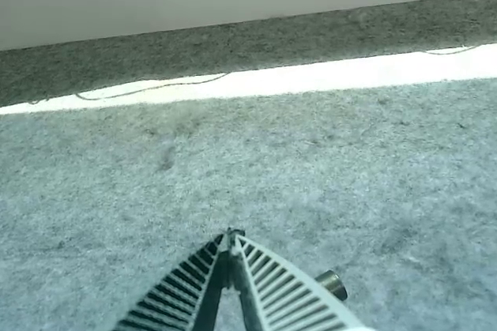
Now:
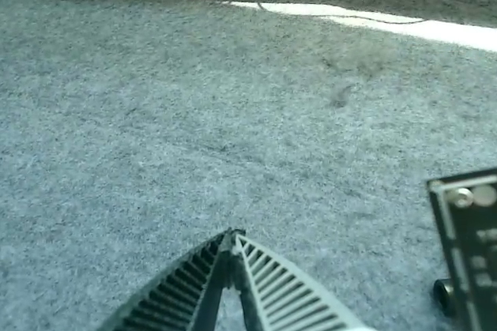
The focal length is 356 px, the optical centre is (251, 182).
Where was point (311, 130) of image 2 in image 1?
[146, 199]
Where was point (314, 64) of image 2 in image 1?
[138, 136]
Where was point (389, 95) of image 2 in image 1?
[209, 145]
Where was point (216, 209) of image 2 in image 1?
[61, 312]
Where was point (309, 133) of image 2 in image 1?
[144, 202]
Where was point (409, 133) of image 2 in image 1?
[232, 174]
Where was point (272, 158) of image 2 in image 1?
[111, 238]
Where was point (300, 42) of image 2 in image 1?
[122, 119]
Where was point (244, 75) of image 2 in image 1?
[71, 165]
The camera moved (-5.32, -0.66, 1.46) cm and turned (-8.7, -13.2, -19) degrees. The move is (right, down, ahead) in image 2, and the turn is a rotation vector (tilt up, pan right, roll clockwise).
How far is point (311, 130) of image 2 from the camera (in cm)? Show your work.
Same point in image 1: (146, 199)
Lens distortion: small
Without the rotation = (146, 199) rotated by (8.7, 13.2, 19) degrees = (238, 125)
Disparity in x = 238 - 311 = -73 px
Pixels from centre = 238 - 251 = -13 px
Depth = (focal length × move right - pixels from centre × move ahead) / disparity = (356 × (-5.32) - (-13) × 1.46) / (-73) = (-1893.92 - (-18.98)) / (-73) = -1874.94 / (-73) = 25.7 cm
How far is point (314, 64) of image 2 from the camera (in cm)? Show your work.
Same point in image 1: (138, 136)
Lens distortion: small
Without the rotation = (138, 136) rotated by (8.7, 13.2, 19) degrees = (249, 62)
Disparity in x = 249 - 314 = -65 px
Pixels from centre = 249 - 251 = -2 px
Depth = (focal length × move right - pixels from centre × move ahead) / disparity = (356 × (-5.32) - (-2) × 1.46) / (-65) = (-1893.92 - (-2.92)) / (-65) = -1891 / (-65) = 29.1 cm
